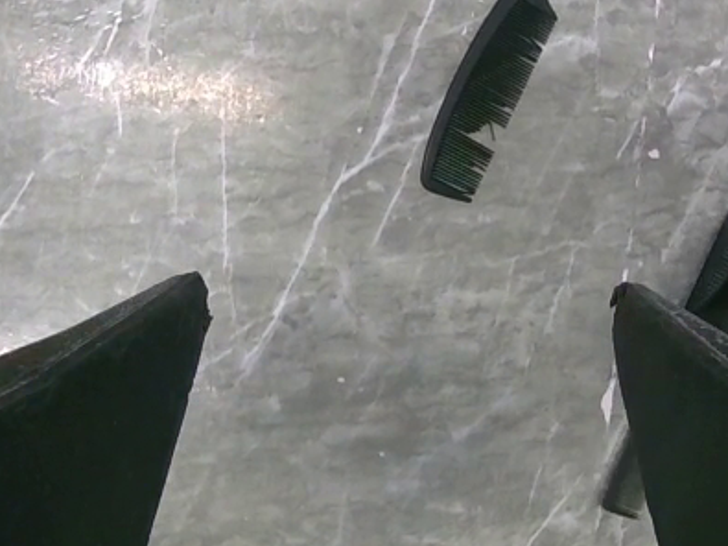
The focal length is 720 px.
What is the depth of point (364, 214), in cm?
36.5
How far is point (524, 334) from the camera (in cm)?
38.6
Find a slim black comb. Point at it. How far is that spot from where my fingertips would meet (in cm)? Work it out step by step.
Where the fingertips would meet: pixel (407, 293), depth ≈ 14.9 cm
Slim black comb: pixel (502, 56), depth ≈ 38.0 cm
Ahead = object depth - fingertip depth = 38.0 - 14.9 = 23.1 cm
Right of the fingertips ≈ 4.1 cm
Down from the fingertips ≈ -9.7 cm
Total distance = √(ahead² + right² + down²) = √(23.1² + 4.1² + (-9.7)²) = 25.4 cm
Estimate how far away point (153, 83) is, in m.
0.34
